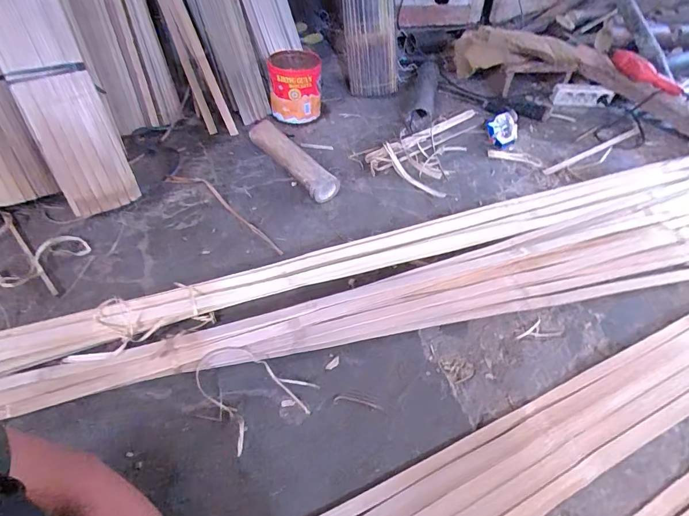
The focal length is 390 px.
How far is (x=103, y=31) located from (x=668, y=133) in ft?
5.481

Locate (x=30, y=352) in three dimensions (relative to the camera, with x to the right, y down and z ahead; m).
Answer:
(-0.491, 0.148, 0.616)

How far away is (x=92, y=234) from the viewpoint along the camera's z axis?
2.788 feet

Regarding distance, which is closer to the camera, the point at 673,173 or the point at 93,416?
the point at 93,416

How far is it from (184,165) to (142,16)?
470mm

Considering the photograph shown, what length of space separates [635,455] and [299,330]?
53.3 cm

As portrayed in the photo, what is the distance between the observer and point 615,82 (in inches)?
51.11

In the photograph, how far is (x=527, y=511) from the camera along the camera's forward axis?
0.522 meters

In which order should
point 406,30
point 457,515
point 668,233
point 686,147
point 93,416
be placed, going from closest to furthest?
point 457,515
point 93,416
point 668,233
point 686,147
point 406,30

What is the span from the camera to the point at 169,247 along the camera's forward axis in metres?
0.825

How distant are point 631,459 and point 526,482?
164 millimetres

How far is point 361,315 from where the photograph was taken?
70.0 centimetres

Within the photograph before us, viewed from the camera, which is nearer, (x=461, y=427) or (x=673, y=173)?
(x=461, y=427)

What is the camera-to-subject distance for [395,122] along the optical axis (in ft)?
3.804

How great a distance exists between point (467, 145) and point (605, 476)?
0.865 m

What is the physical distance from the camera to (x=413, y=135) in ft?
3.737

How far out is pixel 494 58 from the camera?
1.288 m

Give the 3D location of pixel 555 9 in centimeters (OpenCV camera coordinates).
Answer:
(86.6, -102.2, 162.0)

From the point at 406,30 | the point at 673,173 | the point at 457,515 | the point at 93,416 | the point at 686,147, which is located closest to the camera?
the point at 457,515

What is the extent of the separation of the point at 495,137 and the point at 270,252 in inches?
29.80

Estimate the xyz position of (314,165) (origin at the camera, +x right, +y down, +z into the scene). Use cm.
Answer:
(-7.1, -21.7, 92.1)

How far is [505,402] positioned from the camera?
625 millimetres
